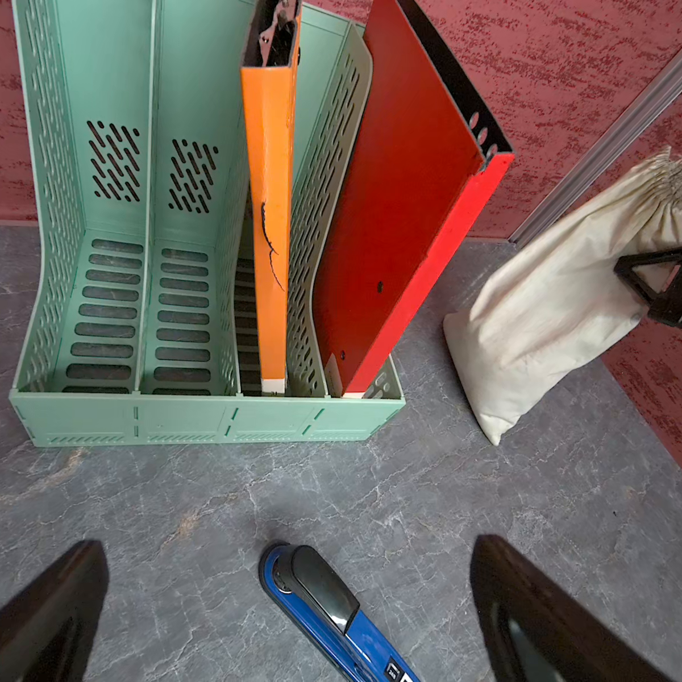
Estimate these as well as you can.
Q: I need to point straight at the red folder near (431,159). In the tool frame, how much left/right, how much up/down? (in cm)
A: right by 7.7 / up by 7.5
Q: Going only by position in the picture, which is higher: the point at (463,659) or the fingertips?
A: the fingertips
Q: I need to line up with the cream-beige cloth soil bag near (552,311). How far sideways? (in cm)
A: right by 29.1
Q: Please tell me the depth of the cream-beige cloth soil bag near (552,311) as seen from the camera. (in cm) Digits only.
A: 42.3
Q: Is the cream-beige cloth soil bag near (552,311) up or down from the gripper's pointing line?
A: down
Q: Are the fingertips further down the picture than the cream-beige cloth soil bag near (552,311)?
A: yes
